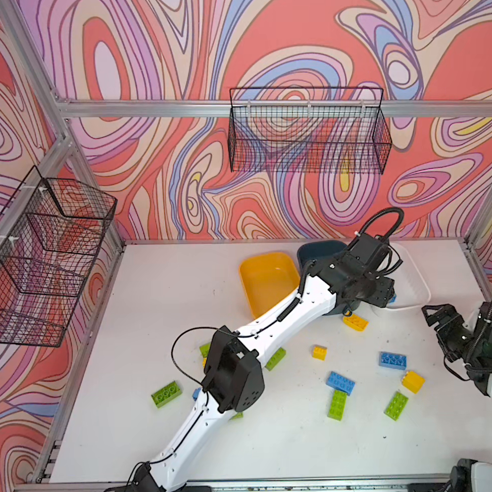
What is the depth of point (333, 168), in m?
1.103
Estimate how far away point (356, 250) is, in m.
0.701
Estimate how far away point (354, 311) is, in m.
1.056
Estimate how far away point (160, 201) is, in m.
1.167
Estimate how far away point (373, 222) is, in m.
0.699
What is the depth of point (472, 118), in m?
0.988
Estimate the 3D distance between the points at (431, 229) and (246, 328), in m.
0.929
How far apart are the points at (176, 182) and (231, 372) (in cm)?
72.1
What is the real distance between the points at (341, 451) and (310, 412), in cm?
10.6
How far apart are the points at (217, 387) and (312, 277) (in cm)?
24.6
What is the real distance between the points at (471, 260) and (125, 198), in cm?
114.4
